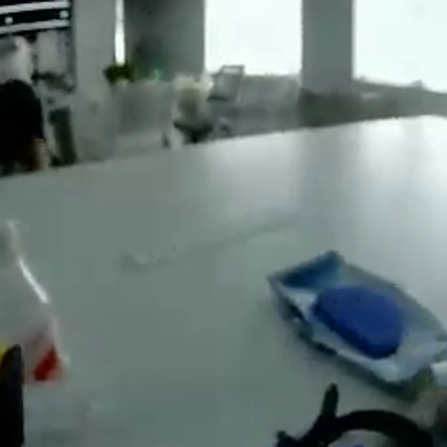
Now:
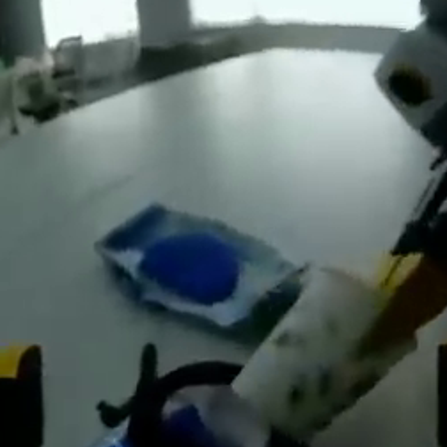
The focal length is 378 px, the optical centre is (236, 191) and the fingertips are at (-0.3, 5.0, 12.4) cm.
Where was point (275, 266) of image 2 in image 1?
[436, 336]
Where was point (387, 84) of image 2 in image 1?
out of view
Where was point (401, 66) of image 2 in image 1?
out of view
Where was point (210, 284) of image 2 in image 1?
[380, 340]
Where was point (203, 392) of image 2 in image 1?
[372, 438]
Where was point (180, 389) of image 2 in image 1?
[350, 430]
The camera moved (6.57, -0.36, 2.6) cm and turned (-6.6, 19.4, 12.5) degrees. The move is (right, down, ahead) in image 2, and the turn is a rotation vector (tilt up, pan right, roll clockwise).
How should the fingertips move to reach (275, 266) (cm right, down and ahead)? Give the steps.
Match in image 1: (436, 336)
Lens distortion: too large to triangulate
Depth by eye ~ 35.6 cm
Right of the camera = (x - centre x) * depth / focal length = (275 - 236) * 35.6 / 378 = 3.7 cm
Down from the camera = (y - centre y) * depth / focal length = (266 - 191) * 35.6 / 378 = 7.1 cm
Offset = (right, down, depth) - fingertips = (3.7, 7.1, 35.6) - (-0.3, 5.0, 12.4) = (4.0, 2.1, 23.2) cm
Between the fingers? no
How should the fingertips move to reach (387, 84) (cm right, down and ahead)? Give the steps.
Match in image 1: out of view, so can't triangulate
Depth by eye ~ 19.9 cm
Right of the camera ~ 8.7 cm
Down from the camera ~ -6.2 cm
Offset = (right, down, depth) - fingertips = (8.7, -6.2, 19.9) - (-0.3, 5.0, 12.4) = (9.0, -11.2, 7.5) cm
Between the fingers? no
